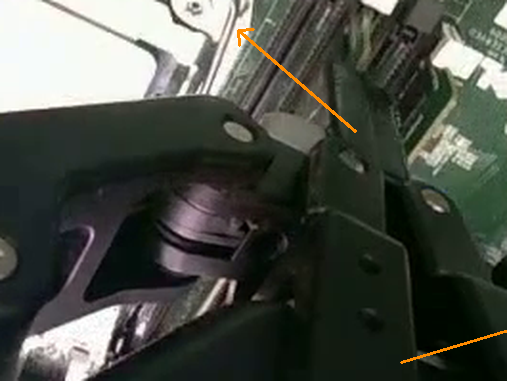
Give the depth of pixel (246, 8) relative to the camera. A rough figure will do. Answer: 180 mm
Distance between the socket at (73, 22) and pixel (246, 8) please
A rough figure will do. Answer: 41 mm
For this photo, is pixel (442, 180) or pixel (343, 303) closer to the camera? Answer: pixel (343, 303)
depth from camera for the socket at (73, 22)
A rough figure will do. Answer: 180 mm
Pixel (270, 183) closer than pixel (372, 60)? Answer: yes
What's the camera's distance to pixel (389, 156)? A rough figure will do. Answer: 139 mm
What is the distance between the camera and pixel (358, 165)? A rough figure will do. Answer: 126 mm
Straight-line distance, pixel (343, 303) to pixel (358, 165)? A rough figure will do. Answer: 45 mm
